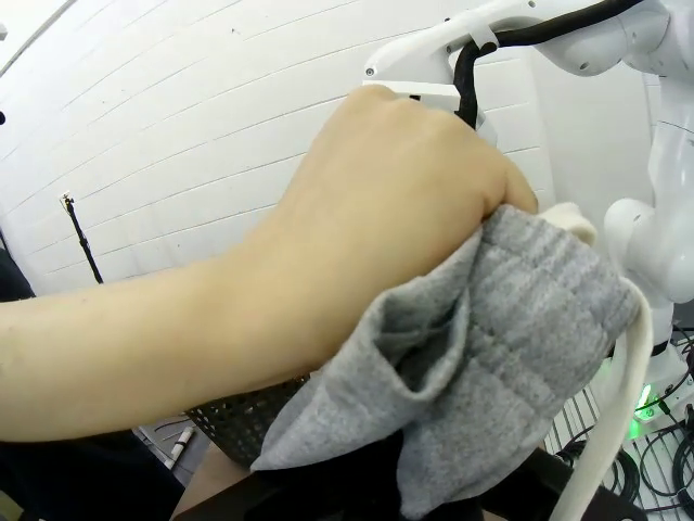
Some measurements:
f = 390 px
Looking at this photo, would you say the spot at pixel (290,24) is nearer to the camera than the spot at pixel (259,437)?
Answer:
No
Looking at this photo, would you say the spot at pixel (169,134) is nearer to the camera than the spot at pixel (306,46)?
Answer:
No
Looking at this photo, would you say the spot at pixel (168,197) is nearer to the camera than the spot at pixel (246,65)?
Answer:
No
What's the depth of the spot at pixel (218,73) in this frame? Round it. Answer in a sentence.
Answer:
Its depth is about 1.6 m.
